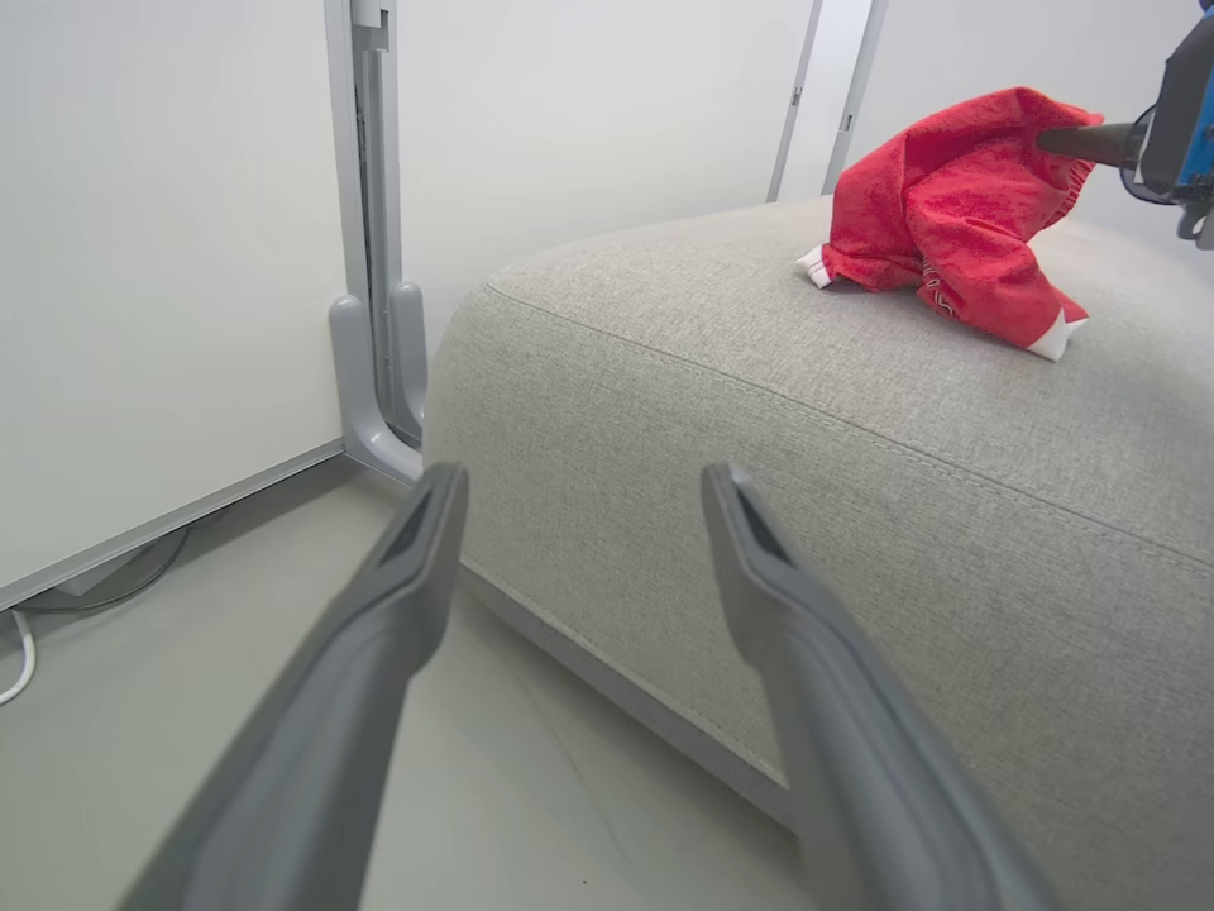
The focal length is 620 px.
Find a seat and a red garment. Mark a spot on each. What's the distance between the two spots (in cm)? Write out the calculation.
Seat: at (933, 530), depth ≈ 27.1 cm
Red garment: at (949, 215), depth ≈ 34.1 cm
Gap in the image plane ≈ 17.2 cm
Depth gap = 34.1 - 27.1 = 7.0 cm
Total distance = sqrt(gap in the image plane^2 + depth gap^2) = sqrt(17.2^2 + 7.0^2) = 18.6 cm
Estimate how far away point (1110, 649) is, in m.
0.238
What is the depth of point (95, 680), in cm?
49.7
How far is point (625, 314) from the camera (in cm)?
37.8
